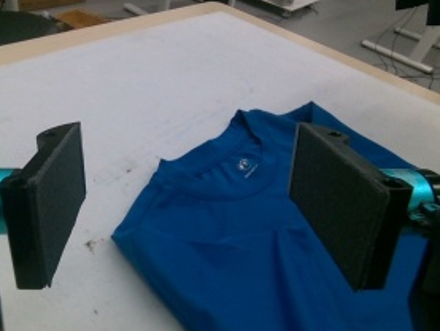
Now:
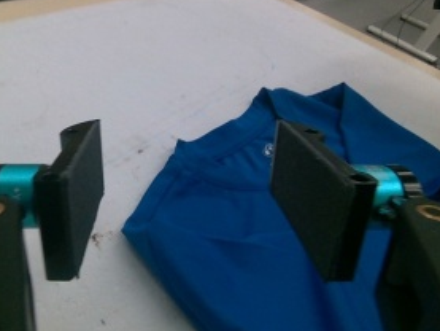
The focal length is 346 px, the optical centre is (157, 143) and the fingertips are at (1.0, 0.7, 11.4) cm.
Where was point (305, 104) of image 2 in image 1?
[278, 122]
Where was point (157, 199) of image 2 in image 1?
[142, 210]
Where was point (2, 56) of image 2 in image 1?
[9, 94]
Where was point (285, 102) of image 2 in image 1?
[259, 122]
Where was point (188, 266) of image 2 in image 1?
[166, 263]
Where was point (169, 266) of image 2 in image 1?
[149, 264]
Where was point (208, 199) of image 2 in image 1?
[187, 209]
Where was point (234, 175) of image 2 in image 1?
[210, 188]
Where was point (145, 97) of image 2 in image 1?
[133, 124]
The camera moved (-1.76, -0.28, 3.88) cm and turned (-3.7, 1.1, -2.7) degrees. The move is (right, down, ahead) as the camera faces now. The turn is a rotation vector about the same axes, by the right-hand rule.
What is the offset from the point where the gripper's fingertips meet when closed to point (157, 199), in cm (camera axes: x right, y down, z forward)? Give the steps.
Match in image 1: (142, 210)
Lens distortion: small
With the camera's turn undone = (142, 210) rotated by (3.7, -1.1, 2.7) degrees = (133, 186)
Parallax in x = 133 - 157 = -24 px
Pixels from centre = 133 - 157 = -24 px
Depth = (focal length * move right - pixels from centre * move ahead) / parallax = (346 * (-1.76) - (-24) * 3.88) / (-24) = (-608.96 - (-93.12)) / (-24) = -515.84 / (-24) = 21.5 cm
Right of the camera = (x - centre x) * depth / focal length = (157 - 157) * 21.5 / 346 = 0.0 cm
Down from the camera = (y - centre y) * depth / focal length = (199 - 143) * 21.5 / 346 = 3.5 cm
Offset = (right, down, depth) - fingertips = (0.0, 3.5, 21.5) - (1.0, 0.7, 11.4) = (-1.0, 2.8, 10.1) cm
Between the fingers? no
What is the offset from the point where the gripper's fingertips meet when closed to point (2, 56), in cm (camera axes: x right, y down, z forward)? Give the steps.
Match in image 1: (9, 94)
Lens distortion: small
With the camera's turn undone = (9, 94) rotated by (3.7, -1.1, 2.7) degrees = (2, 63)
Parallax in y = 63 - 56 = 7 px, too small to triangulate
Depth ≈ 29.9 cm
Right of the camera = (x - centre x) * depth / focal length = (2 - 157) * 29.9 / 346 = -13.4 cm
Down from the camera = (y - centre y) * depth / focal length = (56 - 143) * 29.9 / 346 = -7.5 cm
Offset = (right, down, depth) - fingertips = (-13.4, -7.5, 29.9) - (1.0, 0.7, 11.4) = (-14.4, -8.2, 18.5) cm
Between the fingers? no
